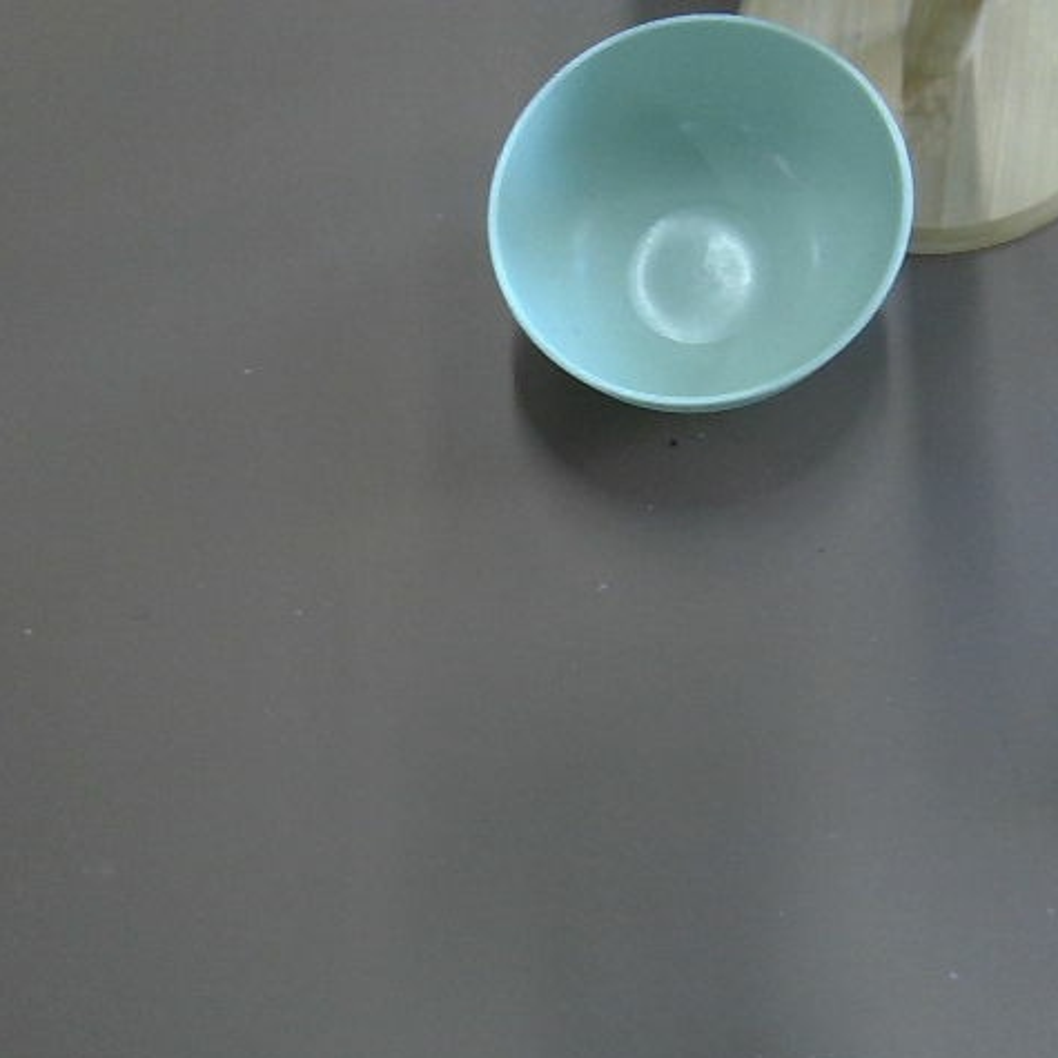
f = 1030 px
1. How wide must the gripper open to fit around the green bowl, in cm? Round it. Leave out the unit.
13
